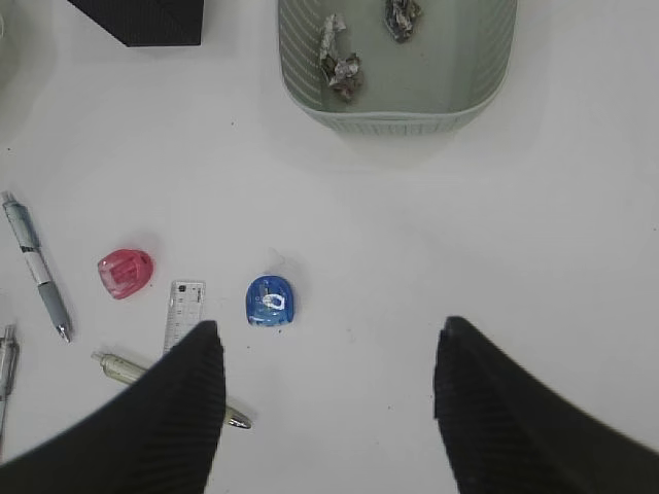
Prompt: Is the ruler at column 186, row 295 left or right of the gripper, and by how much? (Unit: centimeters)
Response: 11.4 left

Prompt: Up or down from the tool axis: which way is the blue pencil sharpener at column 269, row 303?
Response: down

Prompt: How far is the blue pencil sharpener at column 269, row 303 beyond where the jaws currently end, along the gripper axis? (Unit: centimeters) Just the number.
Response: 24.1

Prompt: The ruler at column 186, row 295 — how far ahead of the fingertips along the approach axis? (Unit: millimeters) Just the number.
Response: 271

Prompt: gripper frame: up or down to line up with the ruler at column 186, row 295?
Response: down

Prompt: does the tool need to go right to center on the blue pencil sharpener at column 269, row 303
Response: Nope.

